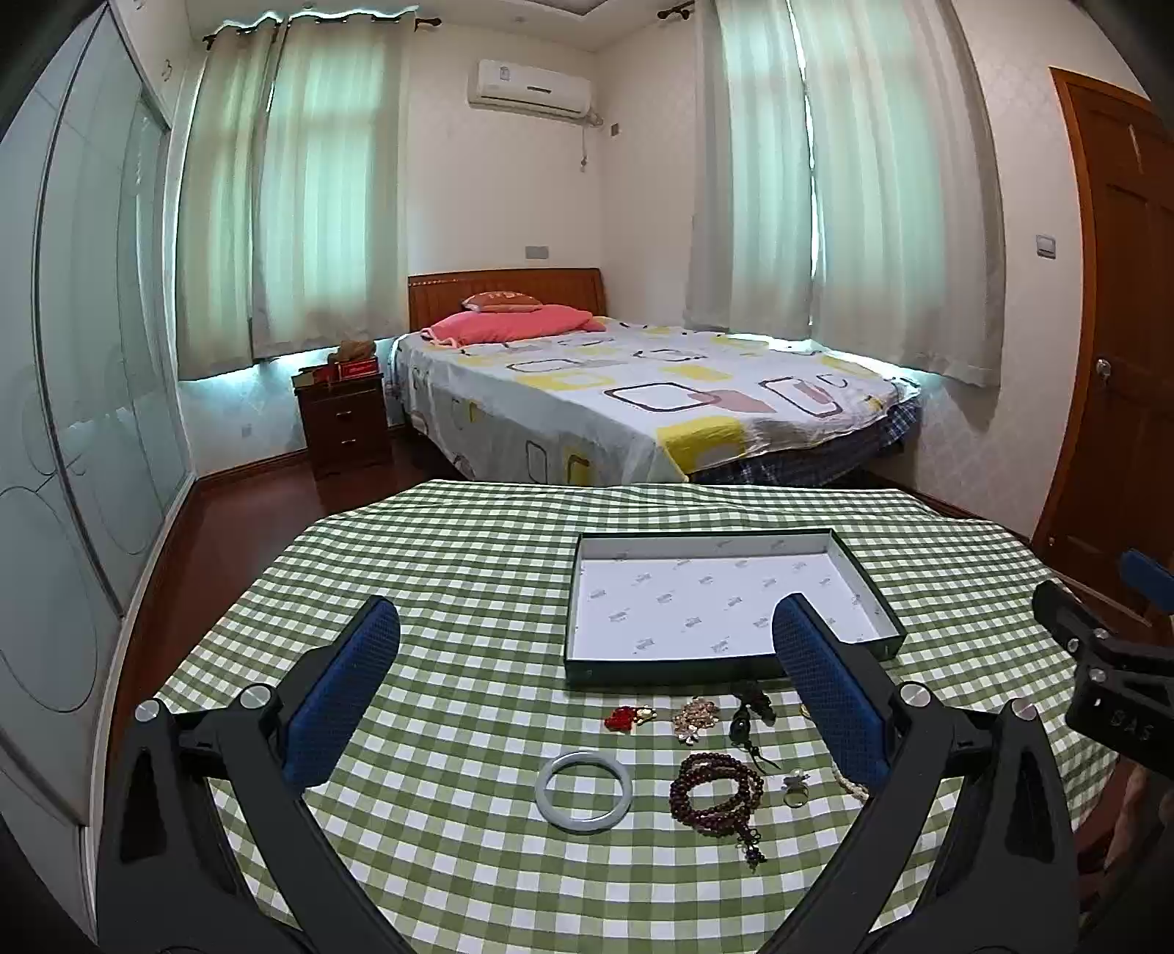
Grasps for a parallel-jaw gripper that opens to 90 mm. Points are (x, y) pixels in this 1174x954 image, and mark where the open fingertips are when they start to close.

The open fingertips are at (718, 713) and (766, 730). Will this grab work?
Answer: Yes

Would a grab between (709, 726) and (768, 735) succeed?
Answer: Yes

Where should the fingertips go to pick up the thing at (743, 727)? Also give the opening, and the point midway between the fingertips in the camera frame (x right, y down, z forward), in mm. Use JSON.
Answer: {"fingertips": [[719, 716], [762, 724]], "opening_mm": 38, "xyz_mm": [126, 204, 315]}

